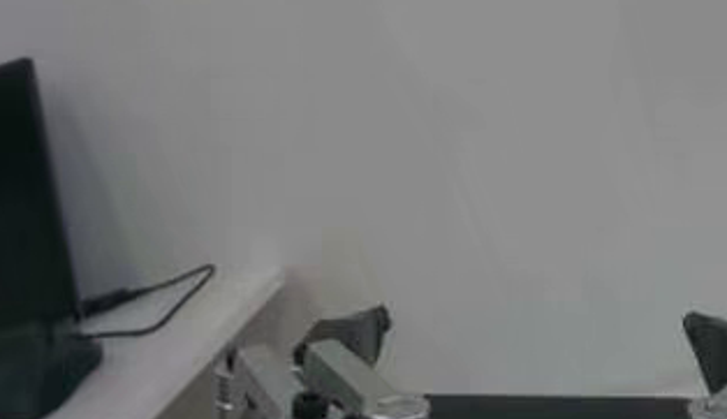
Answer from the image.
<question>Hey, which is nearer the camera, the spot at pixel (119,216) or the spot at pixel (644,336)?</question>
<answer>The spot at pixel (644,336)</answer>
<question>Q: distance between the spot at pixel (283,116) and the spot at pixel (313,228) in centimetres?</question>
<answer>Approx. 11.2 cm</answer>
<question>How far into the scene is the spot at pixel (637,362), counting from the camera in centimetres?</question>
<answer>Approx. 70.2 cm</answer>
